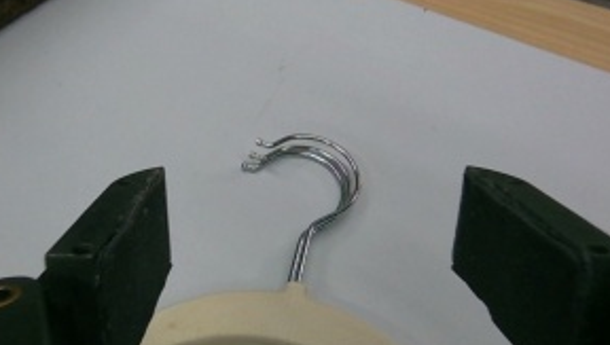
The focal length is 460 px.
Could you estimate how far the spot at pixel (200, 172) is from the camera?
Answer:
~8.9 in
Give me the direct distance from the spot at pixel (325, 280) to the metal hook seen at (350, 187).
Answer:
~1.9 in
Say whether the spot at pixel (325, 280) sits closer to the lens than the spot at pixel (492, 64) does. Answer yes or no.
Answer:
yes
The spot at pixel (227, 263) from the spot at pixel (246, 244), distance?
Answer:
~0.5 in
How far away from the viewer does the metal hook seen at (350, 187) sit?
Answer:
~8.8 in
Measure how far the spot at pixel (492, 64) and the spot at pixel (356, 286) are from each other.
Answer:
~6.3 in
